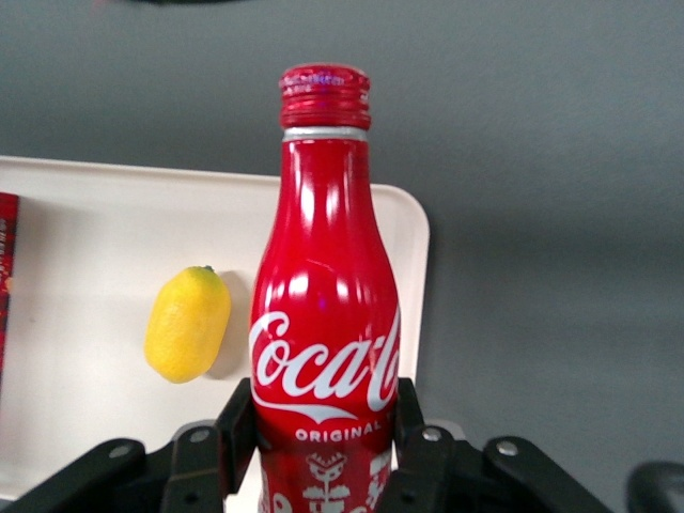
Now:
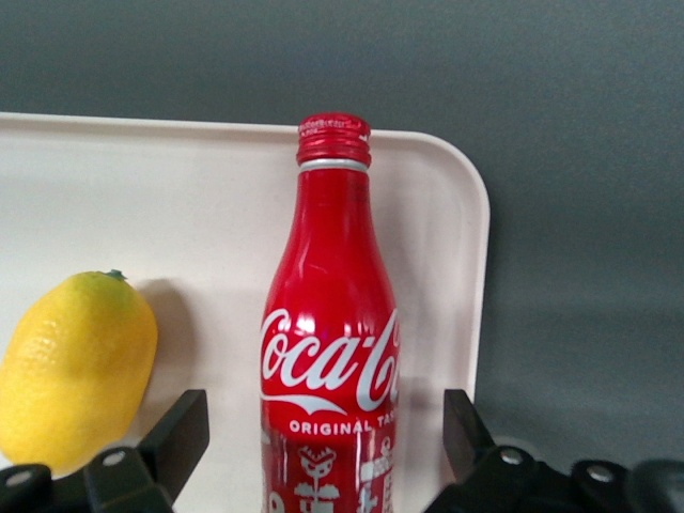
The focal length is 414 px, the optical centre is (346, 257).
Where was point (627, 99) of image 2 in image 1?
[512, 166]
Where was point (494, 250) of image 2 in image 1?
[432, 255]
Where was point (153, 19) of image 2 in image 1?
[222, 106]
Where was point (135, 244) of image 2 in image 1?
[211, 249]
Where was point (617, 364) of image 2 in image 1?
[503, 323]
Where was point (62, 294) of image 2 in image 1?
[186, 279]
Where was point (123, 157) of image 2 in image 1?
[203, 194]
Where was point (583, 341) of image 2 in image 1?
[483, 309]
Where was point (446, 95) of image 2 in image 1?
[405, 160]
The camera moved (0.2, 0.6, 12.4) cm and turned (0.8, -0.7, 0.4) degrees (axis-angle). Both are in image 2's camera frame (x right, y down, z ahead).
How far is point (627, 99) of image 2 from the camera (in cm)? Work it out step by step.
Match in image 1: (512, 166)
Lens distortion: small
Without the rotation = (512, 166) rotated by (-0.8, 0.7, -0.4) degrees = (517, 170)
Disparity in x = 517 - 627 = -110 px
Pixels from centre = 517 - 346 = 171 px
Depth = (focal length · move right - pixels from centre · move ahead) / disparity = (414 · 0.2 - 171 · 12.4) / (-110) = (82.8 - 2120.4) / (-110) = -2037.6 / (-110) = 18.5 cm
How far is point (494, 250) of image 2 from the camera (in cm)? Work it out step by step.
Match in image 1: (432, 255)
Lens distortion: small
Without the rotation = (432, 255) rotated by (-0.8, 0.7, -0.4) degrees = (437, 260)
Disparity in x = 437 - 494 = -57 px
Pixels from centre = 437 - 346 = 91 px
Depth = (focal length · move right - pixels from centre · move ahead) / disparity = (414 · 0.2 - 91 · 12.4) / (-57) = (82.8 - 1128.4) / (-57) = -1045.6 / (-57) = 18.3 cm
